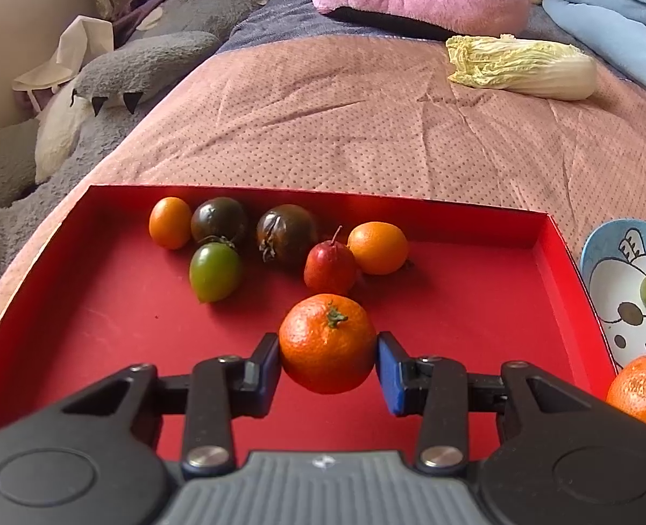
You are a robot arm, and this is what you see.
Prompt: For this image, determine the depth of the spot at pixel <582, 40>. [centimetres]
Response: 63.4 centimetres

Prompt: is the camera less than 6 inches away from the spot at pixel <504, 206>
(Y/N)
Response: N

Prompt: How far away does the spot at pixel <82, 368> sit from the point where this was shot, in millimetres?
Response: 191 millimetres

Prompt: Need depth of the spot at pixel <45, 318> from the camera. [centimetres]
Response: 20.6 centimetres

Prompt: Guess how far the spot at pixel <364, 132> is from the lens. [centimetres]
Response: 35.7 centimetres

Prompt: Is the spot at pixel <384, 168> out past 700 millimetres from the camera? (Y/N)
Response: N

